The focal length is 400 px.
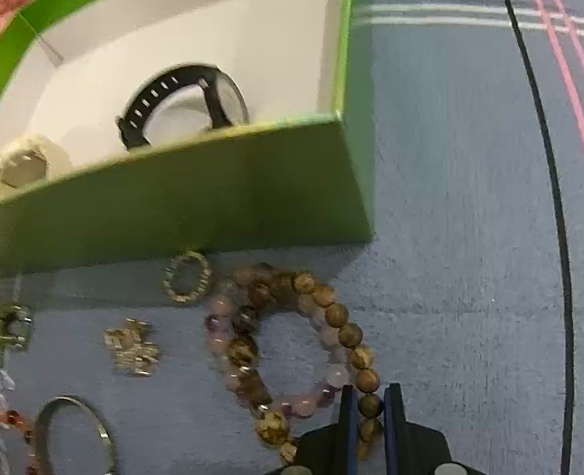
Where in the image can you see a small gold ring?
(189, 276)

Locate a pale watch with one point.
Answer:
[23, 163]

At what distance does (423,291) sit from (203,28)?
22.2 centimetres

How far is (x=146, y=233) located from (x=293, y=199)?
6.6 cm

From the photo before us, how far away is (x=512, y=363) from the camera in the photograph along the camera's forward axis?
0.392 ft

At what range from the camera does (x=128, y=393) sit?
159 mm

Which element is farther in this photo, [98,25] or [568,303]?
[98,25]

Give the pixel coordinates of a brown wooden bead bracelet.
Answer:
(338, 316)

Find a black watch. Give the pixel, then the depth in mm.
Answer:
(184, 98), 216 mm

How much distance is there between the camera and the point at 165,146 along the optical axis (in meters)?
0.100

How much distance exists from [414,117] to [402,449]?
140 mm

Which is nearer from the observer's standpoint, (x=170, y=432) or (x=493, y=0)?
(x=170, y=432)

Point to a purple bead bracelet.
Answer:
(222, 343)

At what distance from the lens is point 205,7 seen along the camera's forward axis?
256mm

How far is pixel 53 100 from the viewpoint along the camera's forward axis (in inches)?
10.86

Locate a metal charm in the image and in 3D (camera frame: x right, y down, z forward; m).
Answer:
(132, 350), at (-0.069, 0.044, 0.157)

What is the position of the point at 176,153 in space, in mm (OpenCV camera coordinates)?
(-31, -22, 101)

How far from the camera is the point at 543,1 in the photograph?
18.3 cm

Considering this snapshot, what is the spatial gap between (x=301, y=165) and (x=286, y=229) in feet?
0.144

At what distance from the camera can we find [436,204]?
15.1 cm

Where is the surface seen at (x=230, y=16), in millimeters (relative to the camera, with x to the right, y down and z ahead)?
(-48, -148, 240)

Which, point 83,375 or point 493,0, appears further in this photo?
point 493,0

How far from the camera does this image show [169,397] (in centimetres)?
15.3
